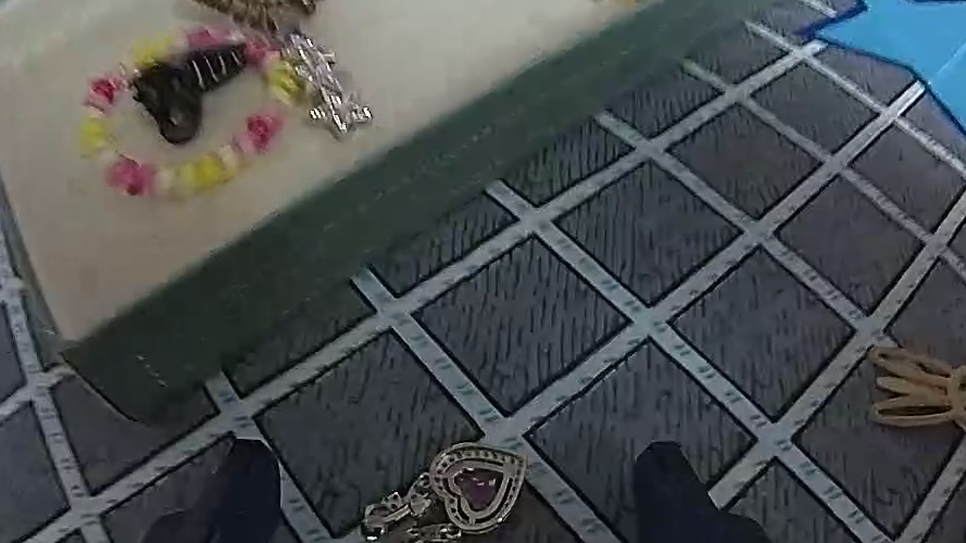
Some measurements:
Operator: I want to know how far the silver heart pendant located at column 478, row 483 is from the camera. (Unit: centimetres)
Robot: About 12.7 cm.
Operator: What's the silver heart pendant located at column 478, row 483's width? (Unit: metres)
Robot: About 0.018 m.
